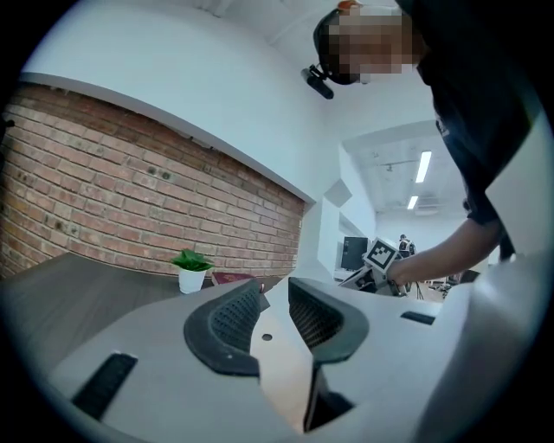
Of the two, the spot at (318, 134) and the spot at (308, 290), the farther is the spot at (318, 134).
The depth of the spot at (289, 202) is 43.1 inches.
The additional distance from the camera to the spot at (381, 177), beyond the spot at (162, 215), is 97.8 inches.
